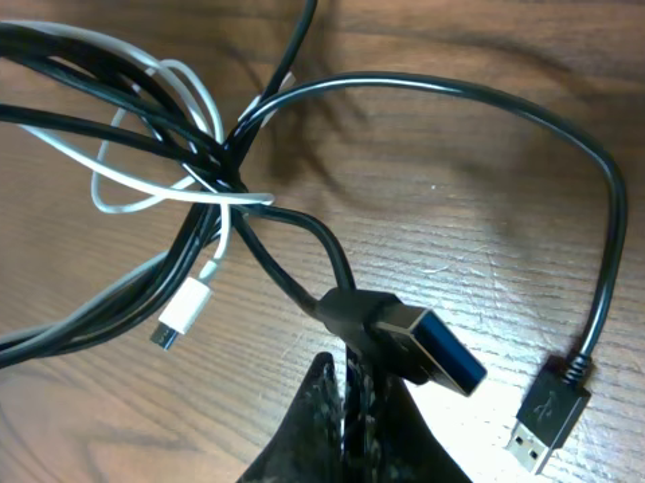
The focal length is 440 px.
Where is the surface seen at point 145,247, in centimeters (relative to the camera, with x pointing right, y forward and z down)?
(-9.2, 23.3, 0.3)

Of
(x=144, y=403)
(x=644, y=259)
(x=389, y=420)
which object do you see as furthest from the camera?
(x=144, y=403)

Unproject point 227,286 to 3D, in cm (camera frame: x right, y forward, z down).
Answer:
(-4.4, 20.6, 2.1)

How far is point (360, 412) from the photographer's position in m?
0.07

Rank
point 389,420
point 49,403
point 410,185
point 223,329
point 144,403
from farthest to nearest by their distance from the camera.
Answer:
point 49,403
point 144,403
point 223,329
point 410,185
point 389,420

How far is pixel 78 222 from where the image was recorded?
0.26m

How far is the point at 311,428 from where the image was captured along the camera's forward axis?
0.210 feet

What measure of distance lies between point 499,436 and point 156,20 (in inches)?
9.28

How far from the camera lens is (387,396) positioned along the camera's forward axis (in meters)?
0.07

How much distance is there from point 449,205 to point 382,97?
47 millimetres

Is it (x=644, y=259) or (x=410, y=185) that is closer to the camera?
(x=644, y=259)

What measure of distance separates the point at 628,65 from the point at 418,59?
0.210 ft

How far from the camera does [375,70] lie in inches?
6.31

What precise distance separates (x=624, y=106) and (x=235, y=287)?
164 mm

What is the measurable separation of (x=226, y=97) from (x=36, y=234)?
174 millimetres

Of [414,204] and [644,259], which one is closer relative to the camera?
[644,259]

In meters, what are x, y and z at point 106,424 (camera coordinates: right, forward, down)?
(-0.129, 0.266, 0.110)

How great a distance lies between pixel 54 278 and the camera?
0.28 meters

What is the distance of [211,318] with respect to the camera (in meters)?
0.21

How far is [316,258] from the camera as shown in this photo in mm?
180

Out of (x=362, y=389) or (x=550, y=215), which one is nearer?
(x=362, y=389)

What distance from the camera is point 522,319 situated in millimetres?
142
